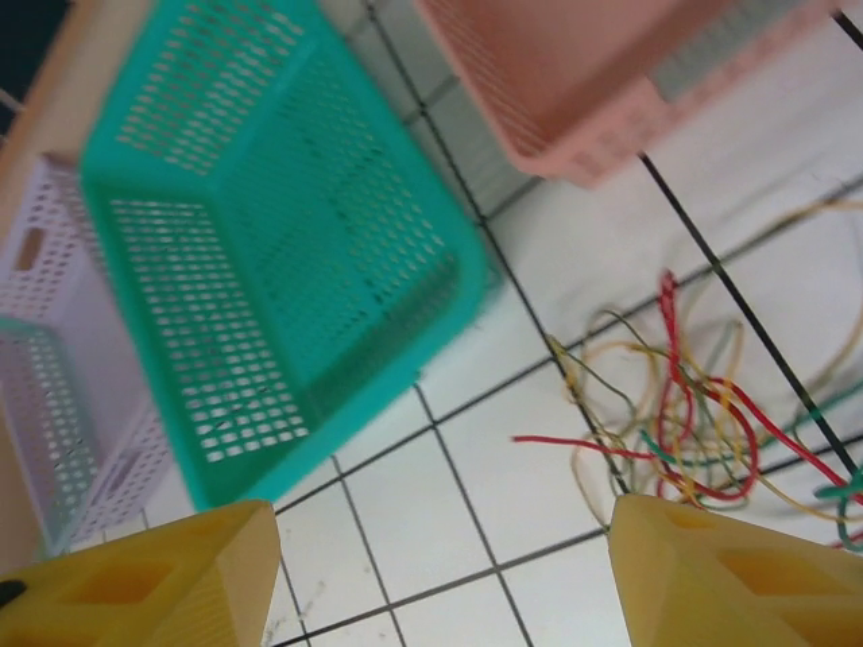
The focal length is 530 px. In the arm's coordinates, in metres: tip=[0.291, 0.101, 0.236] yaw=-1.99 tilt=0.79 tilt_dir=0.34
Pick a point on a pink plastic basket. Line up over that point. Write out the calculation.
Pink plastic basket: at (580, 81)
Going straight down, the gripper lands at: (688, 419)
Offset right in the image ~ -0.045 m
Offset up in the image ~ 0.194 m
Image right, in the arm's axes = (cos(yaw), sin(yaw)) = (cos(-1.99), sin(-1.99)) = (-0.407, -0.913)
Image up, in the arm's axes = (-sin(yaw), cos(yaw)) = (0.913, -0.407)
Move = offset right * image right + offset up * image up = -0.045 * (-0.407, -0.913) + 0.194 * (0.913, -0.407) = (0.195, -0.038) m
Goal = tip + move = (0.291, 0.101) + (0.195, -0.038) = (0.486, 0.063) m
Length of the move = sqrt(0.195**2 + (-0.038)**2) = 0.199 m
Lined up to begin with (within 0.02 m)? 0.199 >= 0.02, so no
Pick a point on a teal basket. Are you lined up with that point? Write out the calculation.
Teal basket: at (294, 259)
Going straight down, the gripper lands at: (688, 419)
Offset right in the image ~ -0.292 m
Offset up in the image ~ 0.123 m
Image right, in the arm's axes = (cos(yaw), sin(yaw)) = (cos(-1.99), sin(-1.99)) = (-0.407, -0.913)
Image up, in the arm's axes = (-sin(yaw), cos(yaw)) = (0.913, -0.407)
Move = offset right * image right + offset up * image up = -0.292 * (-0.407, -0.913) + 0.123 * (0.913, -0.407) = (0.231, 0.217) m
Goal = tip + move = (0.291, 0.101) + (0.231, 0.217) = (0.522, 0.318) m
Length of the move = sqrt(0.231**2 + 0.217**2) = 0.317 m
Lined up (within 0.02 m)? 0.317 >= 0.02, so no
